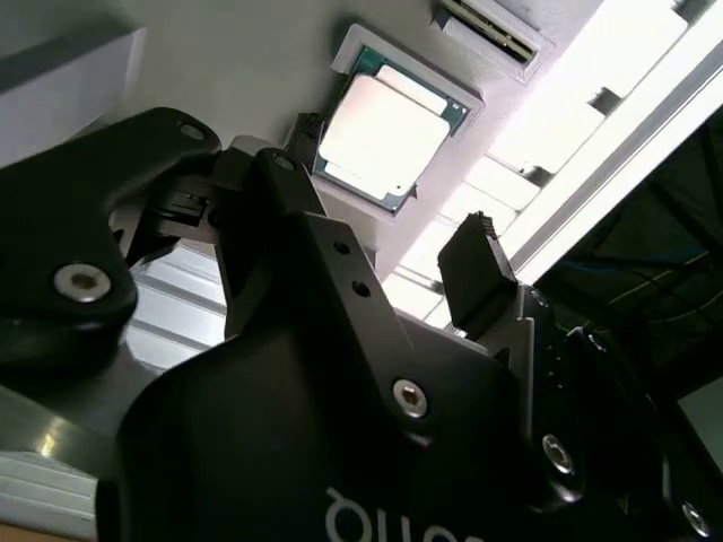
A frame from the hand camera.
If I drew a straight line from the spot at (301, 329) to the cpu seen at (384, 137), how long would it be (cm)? Estimated: 11.5 cm.
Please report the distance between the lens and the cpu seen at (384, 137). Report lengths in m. The depth is 0.175 m.
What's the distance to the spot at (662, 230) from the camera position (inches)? I'd estimate 44.9 in.
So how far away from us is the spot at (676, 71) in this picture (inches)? It's 6.9 in away.
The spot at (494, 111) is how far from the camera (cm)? I'd say 18.2 cm.
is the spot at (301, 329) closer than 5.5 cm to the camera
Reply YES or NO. NO.
